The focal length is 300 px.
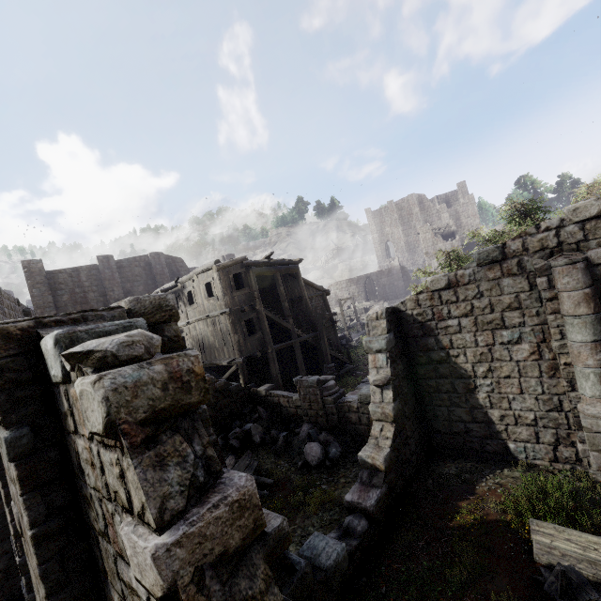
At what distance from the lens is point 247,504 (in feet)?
7.14

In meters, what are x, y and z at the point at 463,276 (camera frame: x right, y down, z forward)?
(4.86, -0.71, 8.97)

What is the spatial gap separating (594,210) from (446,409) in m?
6.69

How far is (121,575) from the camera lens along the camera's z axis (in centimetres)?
248

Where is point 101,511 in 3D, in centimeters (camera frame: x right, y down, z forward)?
(-170, 181, 257)

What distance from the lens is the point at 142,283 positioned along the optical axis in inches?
1131

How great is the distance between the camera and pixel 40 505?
2941 mm

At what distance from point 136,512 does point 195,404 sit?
75 centimetres

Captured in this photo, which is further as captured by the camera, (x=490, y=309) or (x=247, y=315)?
(x=247, y=315)

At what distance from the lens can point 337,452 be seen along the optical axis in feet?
36.8

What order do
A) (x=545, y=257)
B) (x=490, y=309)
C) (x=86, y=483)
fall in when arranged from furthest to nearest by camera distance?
1. (x=490, y=309)
2. (x=545, y=257)
3. (x=86, y=483)

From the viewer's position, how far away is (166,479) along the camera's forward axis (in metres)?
2.00

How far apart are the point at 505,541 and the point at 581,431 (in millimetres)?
3474

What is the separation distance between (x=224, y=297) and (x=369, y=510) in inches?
500

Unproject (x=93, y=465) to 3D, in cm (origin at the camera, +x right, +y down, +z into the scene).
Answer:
(-173, 138, 252)

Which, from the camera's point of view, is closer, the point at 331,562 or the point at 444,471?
the point at 331,562

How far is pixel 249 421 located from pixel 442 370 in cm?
952

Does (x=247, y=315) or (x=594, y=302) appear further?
(x=247, y=315)

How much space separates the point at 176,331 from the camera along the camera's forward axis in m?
4.60

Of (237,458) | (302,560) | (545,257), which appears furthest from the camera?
(237,458)

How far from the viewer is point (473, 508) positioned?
7.41 meters

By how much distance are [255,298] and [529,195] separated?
76.8 meters

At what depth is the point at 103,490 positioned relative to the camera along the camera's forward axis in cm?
243
